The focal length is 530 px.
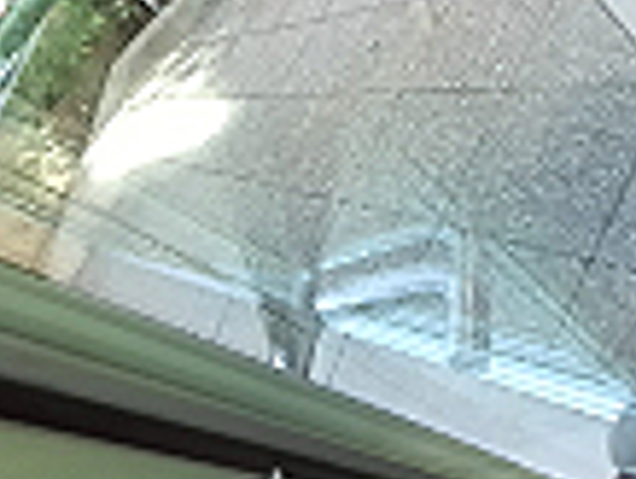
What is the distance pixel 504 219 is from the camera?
49.85 inches

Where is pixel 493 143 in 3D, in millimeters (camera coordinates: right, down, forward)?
(478, -264, 1399)

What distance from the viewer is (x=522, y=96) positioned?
1.396m

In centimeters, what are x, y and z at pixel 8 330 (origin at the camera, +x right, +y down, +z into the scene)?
(-11.6, 3.4, 21.2)

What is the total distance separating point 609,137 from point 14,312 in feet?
4.241

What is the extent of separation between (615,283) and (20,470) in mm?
1095

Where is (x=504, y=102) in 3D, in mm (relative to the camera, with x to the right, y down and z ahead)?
(523, -386, 1432)

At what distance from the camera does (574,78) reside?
1.321m

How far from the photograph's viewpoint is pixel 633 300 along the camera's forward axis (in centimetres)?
99.3

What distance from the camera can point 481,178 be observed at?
4.521ft

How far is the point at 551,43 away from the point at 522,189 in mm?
477

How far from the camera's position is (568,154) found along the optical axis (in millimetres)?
1234

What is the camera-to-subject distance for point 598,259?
42.10 inches

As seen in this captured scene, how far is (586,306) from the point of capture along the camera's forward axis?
1.036m

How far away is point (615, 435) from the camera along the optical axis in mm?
967
